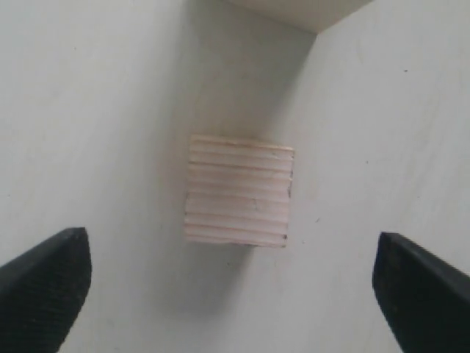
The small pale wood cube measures 0.048 m across.
